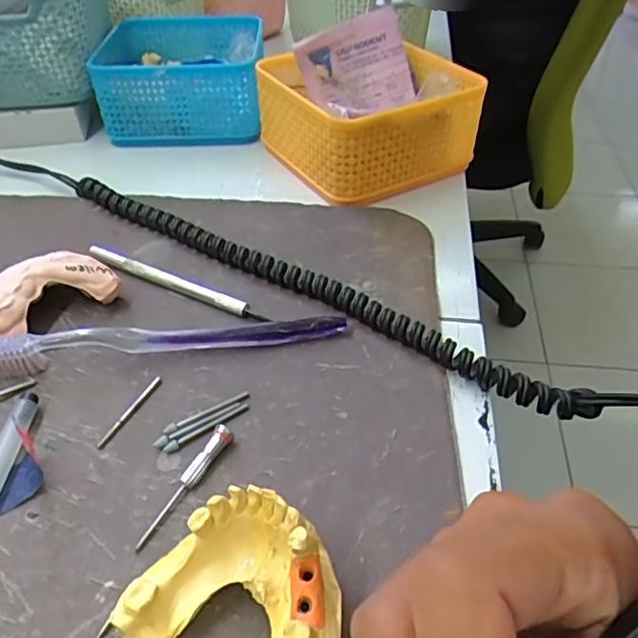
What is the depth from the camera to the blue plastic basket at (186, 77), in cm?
50.2
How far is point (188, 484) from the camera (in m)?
0.23
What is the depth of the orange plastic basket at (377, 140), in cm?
44.9
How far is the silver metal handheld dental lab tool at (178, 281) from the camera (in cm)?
33.6
